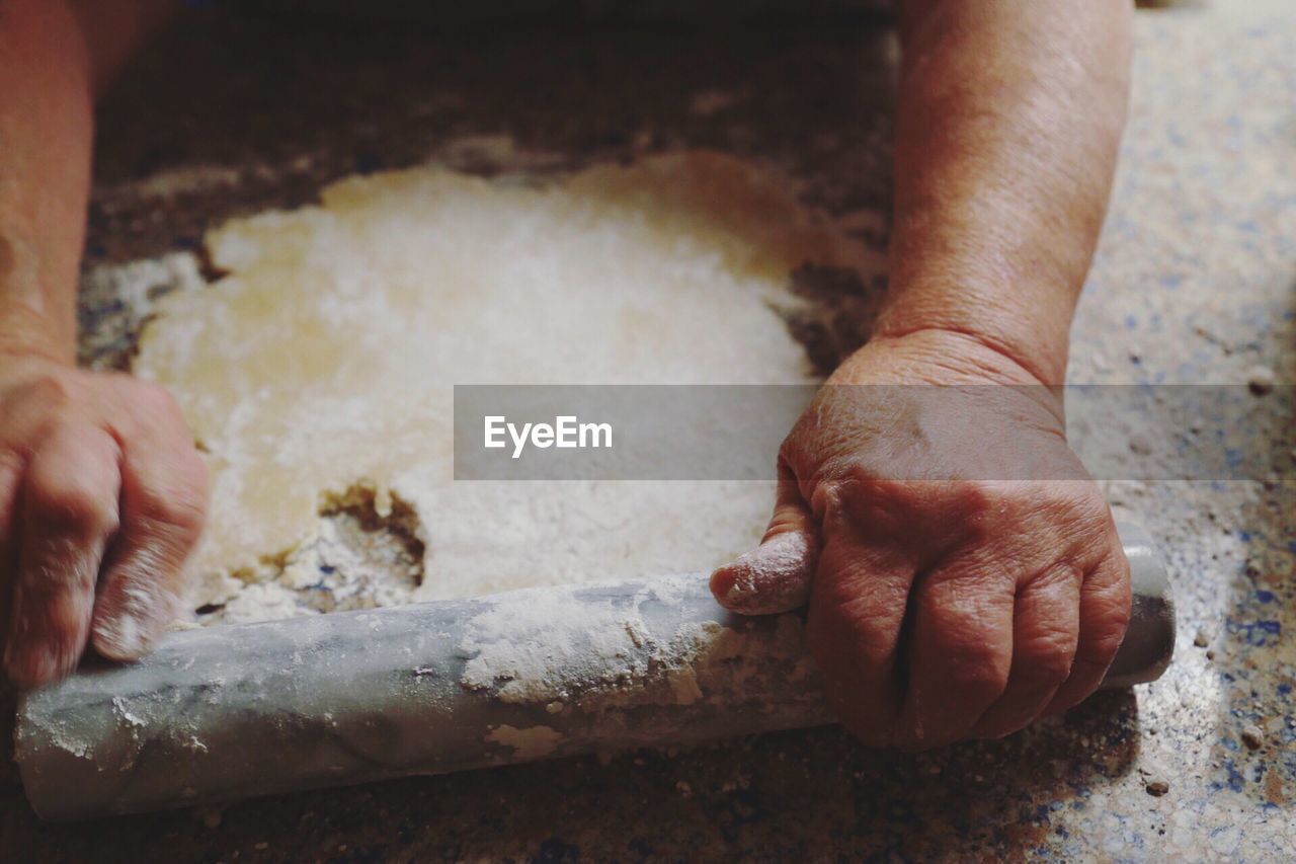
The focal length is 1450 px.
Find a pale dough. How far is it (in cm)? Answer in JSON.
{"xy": [476, 313], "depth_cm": 62.1}
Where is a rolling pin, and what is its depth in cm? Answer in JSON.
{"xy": [450, 689], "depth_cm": 45.7}
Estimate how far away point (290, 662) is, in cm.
46.1
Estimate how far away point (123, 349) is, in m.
0.608
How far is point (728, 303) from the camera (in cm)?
62.5
